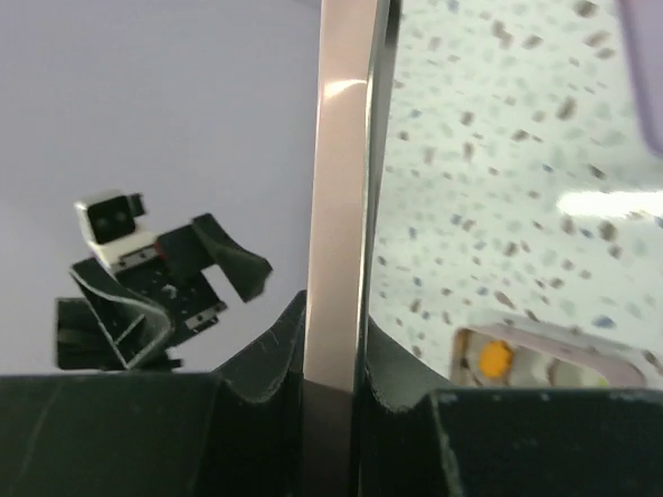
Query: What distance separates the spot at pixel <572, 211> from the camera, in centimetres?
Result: Roughly 45 centimetres from the viewpoint.
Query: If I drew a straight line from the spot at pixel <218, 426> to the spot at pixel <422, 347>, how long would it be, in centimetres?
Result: Close to 63 centimetres.
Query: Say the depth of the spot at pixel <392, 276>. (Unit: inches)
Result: 28 inches or so.
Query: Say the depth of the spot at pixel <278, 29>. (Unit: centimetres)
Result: Approximately 85 centimetres.
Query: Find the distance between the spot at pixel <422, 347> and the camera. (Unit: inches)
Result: Roughly 25 inches from the viewpoint.
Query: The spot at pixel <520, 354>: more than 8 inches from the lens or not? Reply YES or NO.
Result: YES
